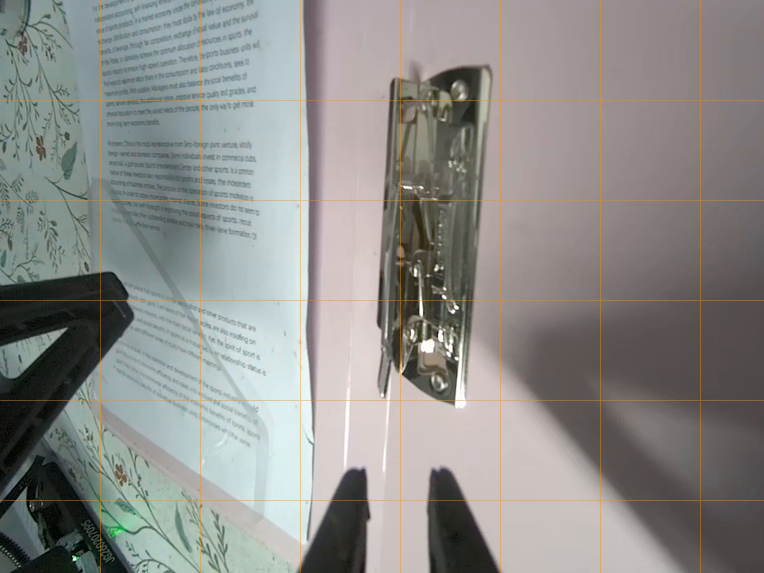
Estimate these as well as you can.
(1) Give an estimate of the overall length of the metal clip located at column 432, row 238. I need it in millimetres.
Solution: 97 mm.
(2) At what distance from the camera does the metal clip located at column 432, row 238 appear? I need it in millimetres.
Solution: 131 mm.
